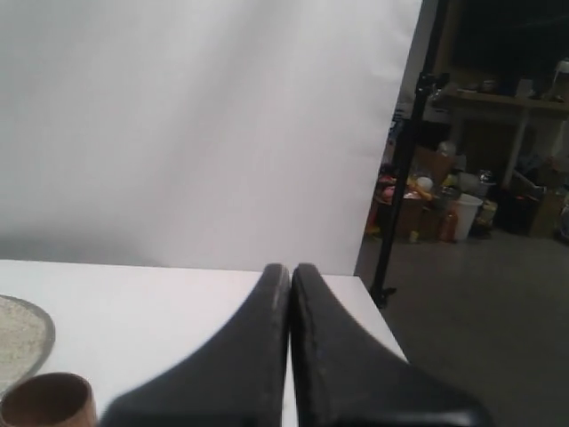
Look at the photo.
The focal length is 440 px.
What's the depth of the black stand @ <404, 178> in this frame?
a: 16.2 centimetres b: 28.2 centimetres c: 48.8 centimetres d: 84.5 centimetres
d
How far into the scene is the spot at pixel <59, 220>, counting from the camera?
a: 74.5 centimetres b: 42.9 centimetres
a
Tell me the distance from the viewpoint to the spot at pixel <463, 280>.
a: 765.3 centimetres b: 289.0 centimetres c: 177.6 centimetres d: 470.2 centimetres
b
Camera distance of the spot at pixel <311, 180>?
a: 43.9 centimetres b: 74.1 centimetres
b
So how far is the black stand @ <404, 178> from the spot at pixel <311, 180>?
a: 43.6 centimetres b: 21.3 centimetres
b
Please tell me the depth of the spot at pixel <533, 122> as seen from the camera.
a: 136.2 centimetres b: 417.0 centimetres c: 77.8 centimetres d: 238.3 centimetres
b
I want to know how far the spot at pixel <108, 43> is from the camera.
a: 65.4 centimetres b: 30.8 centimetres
a
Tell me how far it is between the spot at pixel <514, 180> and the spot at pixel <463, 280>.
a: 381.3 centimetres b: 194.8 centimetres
b
